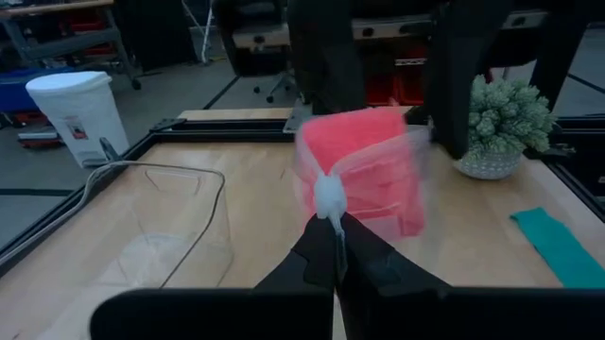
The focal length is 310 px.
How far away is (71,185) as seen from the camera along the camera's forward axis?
1.986 m

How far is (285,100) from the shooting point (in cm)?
291.6

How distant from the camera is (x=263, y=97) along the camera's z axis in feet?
10.062

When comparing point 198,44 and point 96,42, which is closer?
point 96,42

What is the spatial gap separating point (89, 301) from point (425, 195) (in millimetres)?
433

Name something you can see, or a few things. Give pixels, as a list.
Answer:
- clear plastic wrap [330,192]

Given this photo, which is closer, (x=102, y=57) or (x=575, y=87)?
(x=575, y=87)

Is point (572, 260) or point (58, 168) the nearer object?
point (572, 260)

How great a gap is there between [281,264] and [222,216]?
0.384 meters

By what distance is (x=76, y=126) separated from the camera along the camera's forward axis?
1.987 m

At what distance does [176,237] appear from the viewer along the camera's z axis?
15.87 inches

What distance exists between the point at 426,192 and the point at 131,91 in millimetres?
3943

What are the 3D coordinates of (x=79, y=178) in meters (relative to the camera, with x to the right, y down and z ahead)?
(-1.525, 0.036, 2.058)

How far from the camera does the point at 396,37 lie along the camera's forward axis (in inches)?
6.68

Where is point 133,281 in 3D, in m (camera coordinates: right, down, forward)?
(-0.195, 0.125, 0.346)

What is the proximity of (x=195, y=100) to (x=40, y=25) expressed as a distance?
1612mm

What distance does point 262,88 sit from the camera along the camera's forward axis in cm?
331.2

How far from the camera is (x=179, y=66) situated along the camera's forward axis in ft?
14.540
